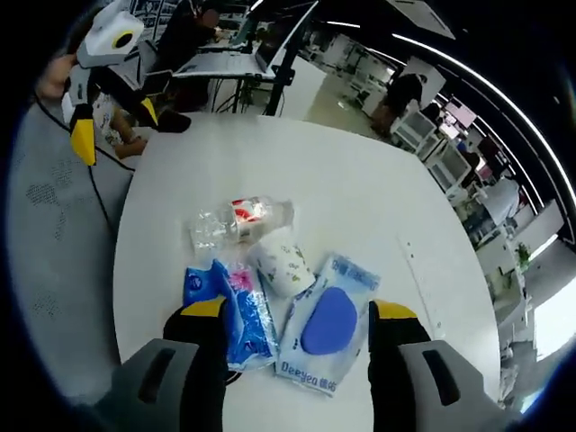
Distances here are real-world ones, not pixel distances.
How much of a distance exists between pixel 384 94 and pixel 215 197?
405.0cm

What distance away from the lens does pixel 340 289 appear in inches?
10.94

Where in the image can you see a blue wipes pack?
[229,310]

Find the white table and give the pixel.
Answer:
(360,198)

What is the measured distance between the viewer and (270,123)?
0.510 metres

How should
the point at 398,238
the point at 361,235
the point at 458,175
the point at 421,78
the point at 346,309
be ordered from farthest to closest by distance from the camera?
the point at 421,78 → the point at 458,175 → the point at 398,238 → the point at 361,235 → the point at 346,309

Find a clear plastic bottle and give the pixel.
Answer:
[238, 220]

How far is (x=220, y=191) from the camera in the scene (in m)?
0.321

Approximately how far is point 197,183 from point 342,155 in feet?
1.344

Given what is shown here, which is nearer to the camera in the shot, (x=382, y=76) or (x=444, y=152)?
(x=444, y=152)

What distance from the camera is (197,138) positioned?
0.378 m

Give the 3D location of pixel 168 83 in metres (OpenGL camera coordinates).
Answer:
(-1.074, 1.147, -1.007)

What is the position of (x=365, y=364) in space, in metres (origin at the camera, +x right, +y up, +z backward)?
(0.111, -0.234, -0.226)

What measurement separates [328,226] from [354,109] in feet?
13.507

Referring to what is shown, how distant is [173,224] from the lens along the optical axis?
254mm

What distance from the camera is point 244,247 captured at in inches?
10.94

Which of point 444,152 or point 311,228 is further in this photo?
point 444,152

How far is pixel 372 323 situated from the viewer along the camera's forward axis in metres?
0.088

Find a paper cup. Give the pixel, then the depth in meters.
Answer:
[283,265], 0.223 meters

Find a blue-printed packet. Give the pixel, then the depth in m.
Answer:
[328, 324], 0.242 m

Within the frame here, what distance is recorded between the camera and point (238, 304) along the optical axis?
0.667 feet

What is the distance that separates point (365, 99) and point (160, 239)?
4.449m
